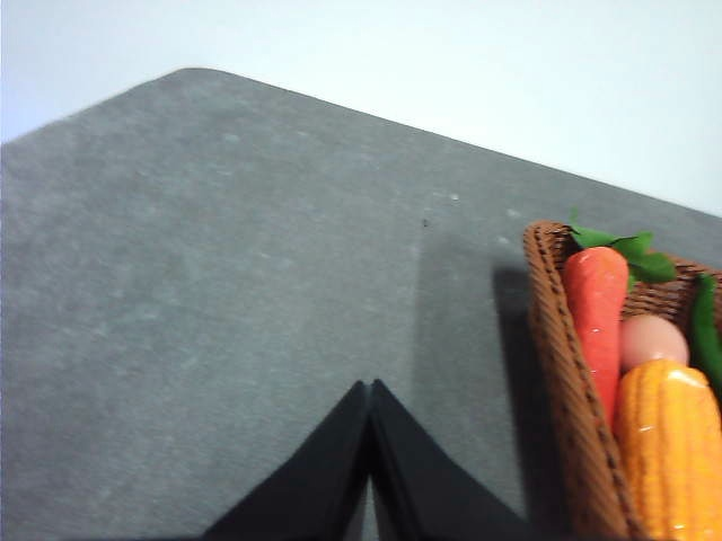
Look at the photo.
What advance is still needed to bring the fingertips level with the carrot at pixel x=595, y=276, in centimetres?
The gripper's remaining advance to be level with the carrot at pixel x=595, y=276 is 20.4 centimetres.
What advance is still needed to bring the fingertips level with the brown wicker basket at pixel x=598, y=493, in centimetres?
The gripper's remaining advance to be level with the brown wicker basket at pixel x=598, y=493 is 4.5 centimetres.
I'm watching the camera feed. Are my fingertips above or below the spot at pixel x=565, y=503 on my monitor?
In the photo, the fingertips are above the spot at pixel x=565, y=503.
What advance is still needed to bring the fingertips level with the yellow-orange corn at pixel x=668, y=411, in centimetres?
The gripper's remaining advance to be level with the yellow-orange corn at pixel x=668, y=411 is 10.3 centimetres.
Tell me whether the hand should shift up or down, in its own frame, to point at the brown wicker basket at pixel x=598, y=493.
In the gripper's own frame, the vertical direction toward the brown wicker basket at pixel x=598, y=493 is down.
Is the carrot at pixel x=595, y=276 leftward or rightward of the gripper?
Compared with the jaws, the carrot at pixel x=595, y=276 is off to the right.
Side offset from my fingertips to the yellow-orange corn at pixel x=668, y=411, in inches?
Lining my fingers up with the yellow-orange corn at pixel x=668, y=411 takes a sideways move of 5.6 inches right.
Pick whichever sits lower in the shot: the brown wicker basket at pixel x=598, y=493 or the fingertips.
In the shot, the brown wicker basket at pixel x=598, y=493 appears lower than the fingertips.
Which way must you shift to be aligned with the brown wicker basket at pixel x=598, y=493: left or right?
Aligning the TCP with the brown wicker basket at pixel x=598, y=493 requires a shift to the right.
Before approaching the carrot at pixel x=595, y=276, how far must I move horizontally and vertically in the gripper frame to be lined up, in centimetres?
To center the carrot at pixel x=595, y=276 on the tool axis, the gripper moves 14.4 centimetres right and 4.8 centimetres down.
